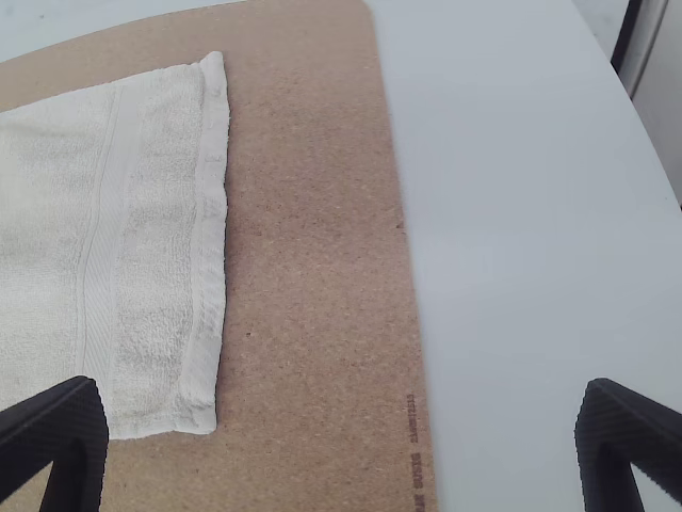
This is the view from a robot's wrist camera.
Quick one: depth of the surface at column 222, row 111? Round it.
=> 36 centimetres.
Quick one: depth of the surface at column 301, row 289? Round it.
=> 30 centimetres.
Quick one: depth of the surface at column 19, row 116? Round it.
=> 39 centimetres.
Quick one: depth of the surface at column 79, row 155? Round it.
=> 36 centimetres.
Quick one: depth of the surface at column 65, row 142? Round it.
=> 37 centimetres.
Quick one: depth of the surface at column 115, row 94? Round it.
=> 38 centimetres.
